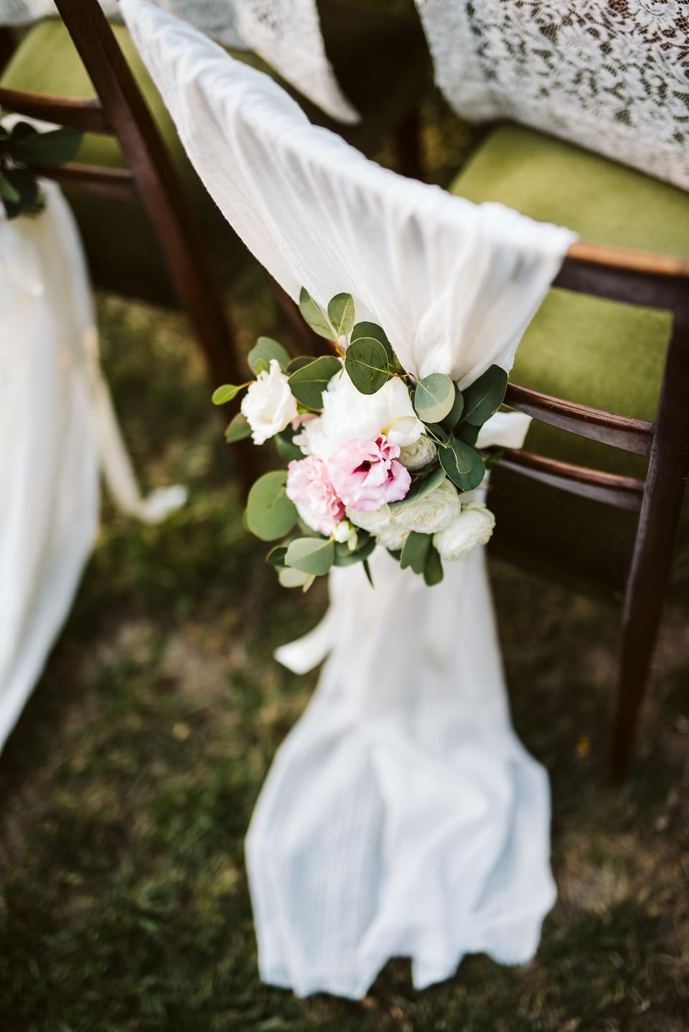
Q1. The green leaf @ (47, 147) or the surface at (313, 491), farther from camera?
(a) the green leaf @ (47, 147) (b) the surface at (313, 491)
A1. (a)

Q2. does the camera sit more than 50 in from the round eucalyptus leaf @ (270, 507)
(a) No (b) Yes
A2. (a)

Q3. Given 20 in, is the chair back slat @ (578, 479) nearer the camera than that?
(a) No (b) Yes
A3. (a)

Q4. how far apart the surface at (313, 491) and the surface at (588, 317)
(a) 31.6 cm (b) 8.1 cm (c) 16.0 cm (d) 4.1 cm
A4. (a)

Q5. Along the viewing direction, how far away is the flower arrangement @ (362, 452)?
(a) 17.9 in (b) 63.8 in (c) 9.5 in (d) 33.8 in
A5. (d)

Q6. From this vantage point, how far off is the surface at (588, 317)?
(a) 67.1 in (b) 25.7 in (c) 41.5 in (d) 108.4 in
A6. (c)

